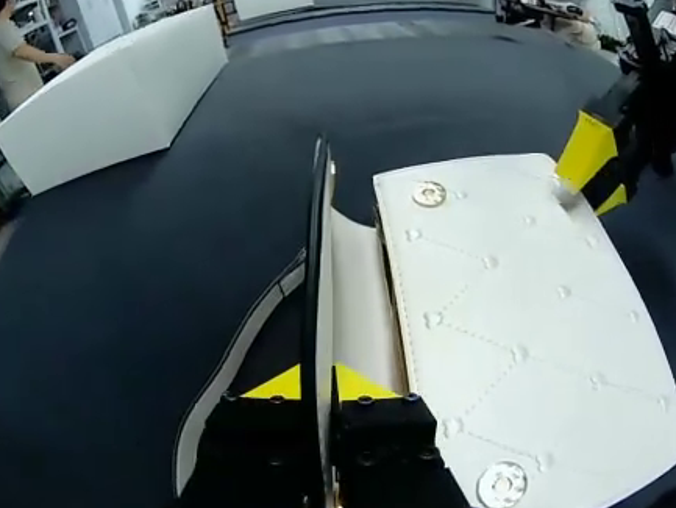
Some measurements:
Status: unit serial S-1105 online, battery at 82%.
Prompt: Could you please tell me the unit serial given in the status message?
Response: The unit serial is S-1105.

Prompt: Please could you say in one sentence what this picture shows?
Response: The picture shows two black and yellow grippers handling an open white bag on a dark surface.

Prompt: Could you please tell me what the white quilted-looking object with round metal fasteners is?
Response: It appears to be a white bag with its flap open.

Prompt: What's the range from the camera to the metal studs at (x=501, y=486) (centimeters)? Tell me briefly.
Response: I'd say 8.5cm.

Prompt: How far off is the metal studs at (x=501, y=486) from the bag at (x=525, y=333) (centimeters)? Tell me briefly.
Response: I get 6.4cm.

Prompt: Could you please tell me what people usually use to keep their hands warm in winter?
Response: Gloves or mittens.

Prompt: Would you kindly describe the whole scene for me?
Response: A white bag with stitched lines and round metal snaps lies on a dark surface, and a black gripper with yellow tips is holding part of it upright. Another black and yellow gripper is near the far corner of the bag. White panels stand at the back, and a person is partly visible at the upper left.

